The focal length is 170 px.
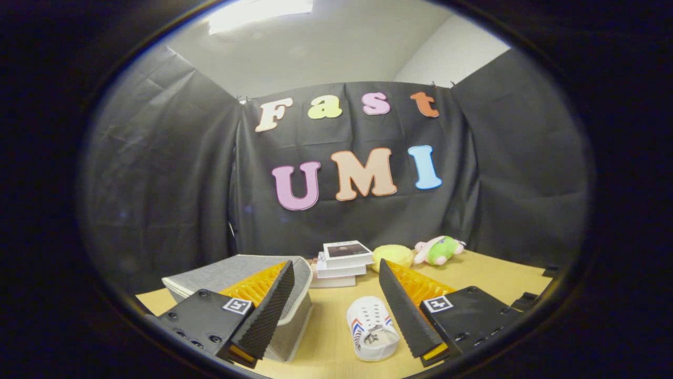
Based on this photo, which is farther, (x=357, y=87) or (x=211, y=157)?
(x=357, y=87)

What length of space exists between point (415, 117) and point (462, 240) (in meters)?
1.018

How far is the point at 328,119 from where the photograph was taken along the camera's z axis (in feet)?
3.393

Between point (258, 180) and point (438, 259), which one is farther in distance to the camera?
point (258, 180)

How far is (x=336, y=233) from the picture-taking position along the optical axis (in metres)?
0.972

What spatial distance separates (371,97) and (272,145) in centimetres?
80.4

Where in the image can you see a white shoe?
(371, 327)

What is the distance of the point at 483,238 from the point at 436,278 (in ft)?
2.692

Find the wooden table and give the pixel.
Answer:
(489,284)

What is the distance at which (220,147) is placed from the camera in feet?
3.057

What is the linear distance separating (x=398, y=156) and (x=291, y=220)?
78.7 cm

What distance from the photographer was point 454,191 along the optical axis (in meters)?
0.948

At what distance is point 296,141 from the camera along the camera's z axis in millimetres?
1023

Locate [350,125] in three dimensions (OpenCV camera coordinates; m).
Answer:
(0.076, -0.518, 1.024)

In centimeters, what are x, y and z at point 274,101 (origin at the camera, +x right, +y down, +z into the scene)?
(-48.7, -81.7, 106.1)

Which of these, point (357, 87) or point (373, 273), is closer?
point (373, 273)

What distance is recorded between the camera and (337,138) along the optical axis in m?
1.017

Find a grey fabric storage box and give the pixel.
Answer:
(239, 273)

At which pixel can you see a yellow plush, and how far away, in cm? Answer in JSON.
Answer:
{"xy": [393, 256], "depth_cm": 54.7}

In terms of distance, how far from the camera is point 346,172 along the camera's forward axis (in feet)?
3.284

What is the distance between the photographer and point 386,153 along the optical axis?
1.005 metres
